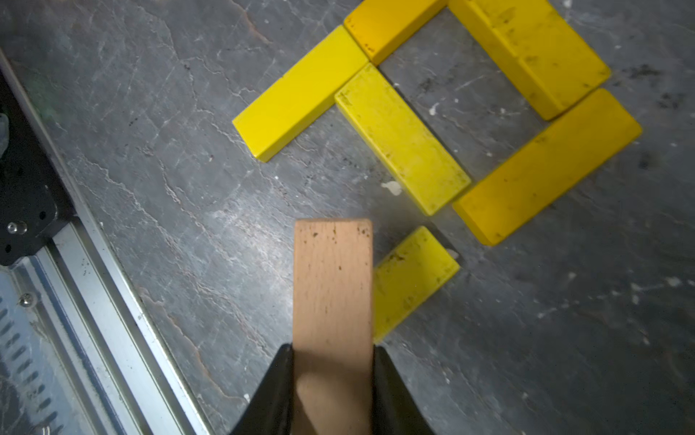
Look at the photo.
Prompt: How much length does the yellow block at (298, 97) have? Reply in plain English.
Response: The longest visible dimension of the yellow block at (298, 97) is 8.7 cm.

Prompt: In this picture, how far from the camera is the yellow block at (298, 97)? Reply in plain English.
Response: In camera coordinates, the yellow block at (298, 97) has a depth of 14.9 cm.

